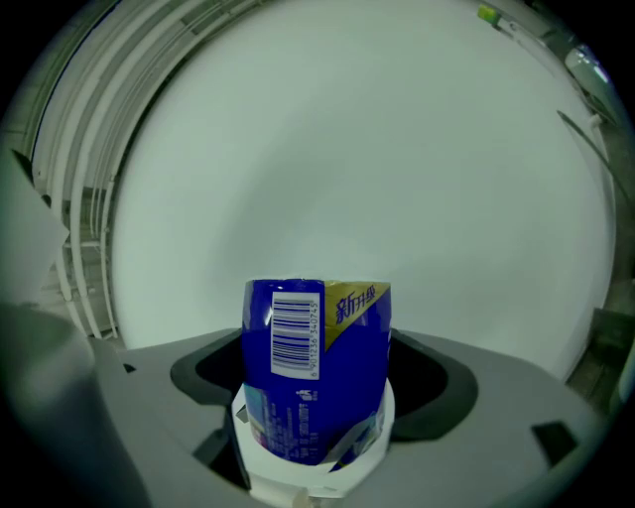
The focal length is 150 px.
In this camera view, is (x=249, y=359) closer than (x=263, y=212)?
Yes

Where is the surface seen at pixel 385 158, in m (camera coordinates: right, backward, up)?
(0.078, -0.146, 0.111)

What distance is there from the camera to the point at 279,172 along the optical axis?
0.182m

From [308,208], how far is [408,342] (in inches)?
6.36

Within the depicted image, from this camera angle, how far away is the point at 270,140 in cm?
18.4

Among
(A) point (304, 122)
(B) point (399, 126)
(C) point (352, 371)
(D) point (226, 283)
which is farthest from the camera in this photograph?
(D) point (226, 283)

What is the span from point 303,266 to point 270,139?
7.55 inches

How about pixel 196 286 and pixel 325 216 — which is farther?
pixel 196 286

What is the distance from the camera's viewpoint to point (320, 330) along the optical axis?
0.228ft

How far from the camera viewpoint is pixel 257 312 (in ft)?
0.255

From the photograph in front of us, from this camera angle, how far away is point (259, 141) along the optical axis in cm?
18.9

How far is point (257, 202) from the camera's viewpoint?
0.193 m

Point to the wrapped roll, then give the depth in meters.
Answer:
[317, 366], 0.065 meters

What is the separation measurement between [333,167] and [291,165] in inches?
2.25

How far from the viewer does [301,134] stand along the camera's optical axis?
171 mm

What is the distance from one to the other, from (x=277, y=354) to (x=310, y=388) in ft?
0.083

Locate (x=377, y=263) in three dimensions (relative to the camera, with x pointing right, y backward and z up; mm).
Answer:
(66, -157, -10)

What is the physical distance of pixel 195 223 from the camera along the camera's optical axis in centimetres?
23.5
